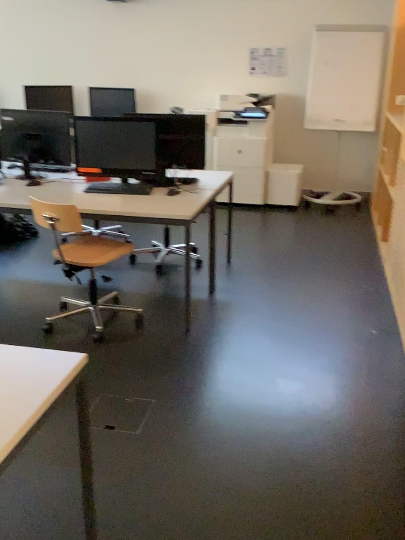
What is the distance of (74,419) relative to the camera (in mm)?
2782

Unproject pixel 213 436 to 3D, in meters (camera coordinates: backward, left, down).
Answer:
(-2.68, -0.05, 0.74)

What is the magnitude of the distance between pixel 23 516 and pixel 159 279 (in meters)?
2.48

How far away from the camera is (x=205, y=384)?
3086 mm

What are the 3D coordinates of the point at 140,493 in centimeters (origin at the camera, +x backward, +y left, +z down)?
(-231, 24, 86)

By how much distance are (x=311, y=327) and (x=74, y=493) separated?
6.30 feet

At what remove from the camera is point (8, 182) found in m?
3.97

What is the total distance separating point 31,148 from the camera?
4500 millimetres

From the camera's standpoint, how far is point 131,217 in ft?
11.9

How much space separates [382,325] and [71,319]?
1.91 m

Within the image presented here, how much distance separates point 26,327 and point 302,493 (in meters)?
2.04

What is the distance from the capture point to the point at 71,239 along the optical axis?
3646mm

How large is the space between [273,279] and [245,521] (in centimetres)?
249

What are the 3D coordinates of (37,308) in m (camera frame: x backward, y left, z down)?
(-3.96, 1.08, 0.25)

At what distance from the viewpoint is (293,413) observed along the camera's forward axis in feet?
9.35

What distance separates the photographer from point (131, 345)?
349 centimetres

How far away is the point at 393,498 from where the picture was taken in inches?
90.6

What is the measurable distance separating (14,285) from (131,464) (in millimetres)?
2302
